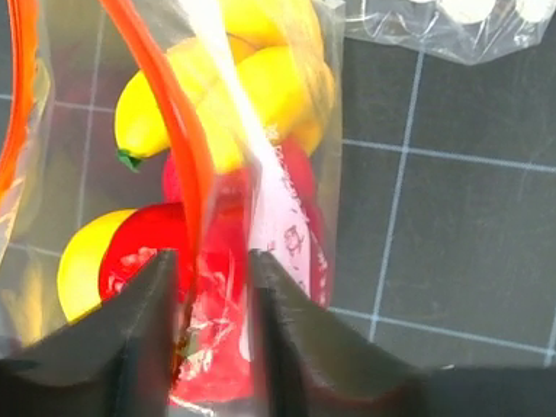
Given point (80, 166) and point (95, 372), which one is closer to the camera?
point (95, 372)

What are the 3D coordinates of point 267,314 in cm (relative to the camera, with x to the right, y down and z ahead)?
(-0.2, 2.0, 10.7)

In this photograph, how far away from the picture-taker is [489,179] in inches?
13.97

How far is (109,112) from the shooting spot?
38.4 centimetres

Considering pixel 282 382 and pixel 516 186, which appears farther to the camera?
pixel 516 186

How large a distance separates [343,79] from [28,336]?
29.4 centimetres

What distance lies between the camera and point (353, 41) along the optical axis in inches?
14.09

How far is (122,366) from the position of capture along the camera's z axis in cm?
7.7

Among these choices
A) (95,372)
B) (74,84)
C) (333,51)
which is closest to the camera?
(95,372)

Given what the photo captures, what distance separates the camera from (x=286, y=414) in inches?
3.02

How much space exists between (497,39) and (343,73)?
90 millimetres

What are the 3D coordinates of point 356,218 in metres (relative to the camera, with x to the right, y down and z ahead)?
(0.049, 0.006, 0.368)

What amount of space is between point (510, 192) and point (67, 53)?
0.30 metres

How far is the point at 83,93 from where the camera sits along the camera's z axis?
0.39 meters

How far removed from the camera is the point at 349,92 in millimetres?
361

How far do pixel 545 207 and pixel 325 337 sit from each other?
0.983 ft

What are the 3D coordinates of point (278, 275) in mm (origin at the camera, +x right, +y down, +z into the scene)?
(0, 15, 128)

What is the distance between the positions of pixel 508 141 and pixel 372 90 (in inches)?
3.37

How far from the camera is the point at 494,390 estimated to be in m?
0.04

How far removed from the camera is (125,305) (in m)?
0.10

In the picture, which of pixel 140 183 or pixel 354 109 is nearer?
pixel 354 109

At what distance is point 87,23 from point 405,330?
0.29 metres

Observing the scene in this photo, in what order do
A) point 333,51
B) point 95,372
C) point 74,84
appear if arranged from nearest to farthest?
1. point 95,372
2. point 333,51
3. point 74,84
